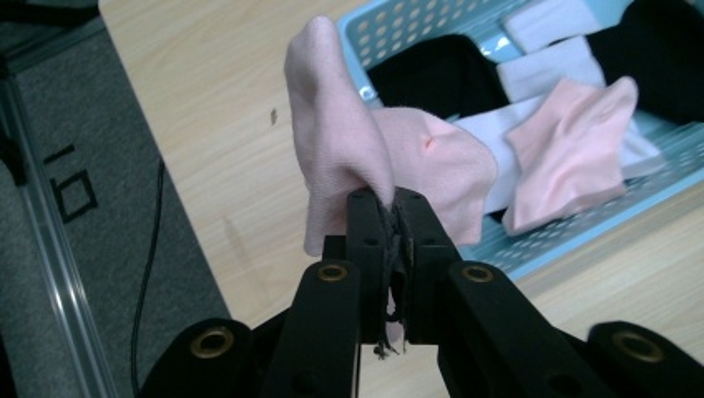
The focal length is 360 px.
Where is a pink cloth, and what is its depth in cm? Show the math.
Position in the image: (565, 143)
Edges: (568, 215), (573, 82)
Apparent size = sqrt((573 - 568)^2 + (215 - 82)^2) = 133 px
True size: about 10.4 cm
Distance from the camera = focal length * true size / apparent size = 360 * 10.4 / 133 = 28.2 cm
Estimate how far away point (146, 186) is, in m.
1.013
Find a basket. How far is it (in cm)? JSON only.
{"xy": [387, 25], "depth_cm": 28.0}
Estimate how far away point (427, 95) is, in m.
0.318
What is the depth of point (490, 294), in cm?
6.7
